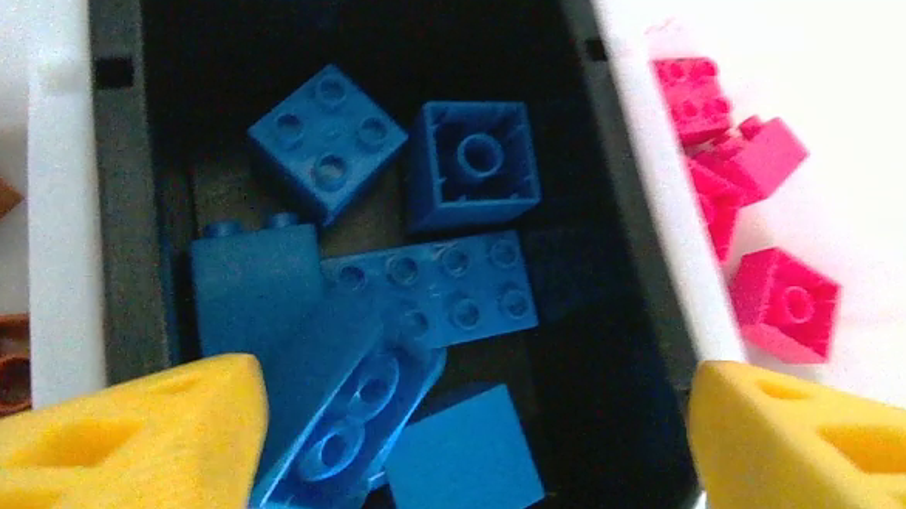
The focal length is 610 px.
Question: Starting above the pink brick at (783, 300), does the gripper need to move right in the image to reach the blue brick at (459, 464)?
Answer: no

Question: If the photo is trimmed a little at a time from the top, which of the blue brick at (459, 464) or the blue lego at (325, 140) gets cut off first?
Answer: the blue lego

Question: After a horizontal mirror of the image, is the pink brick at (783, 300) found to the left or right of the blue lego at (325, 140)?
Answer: left

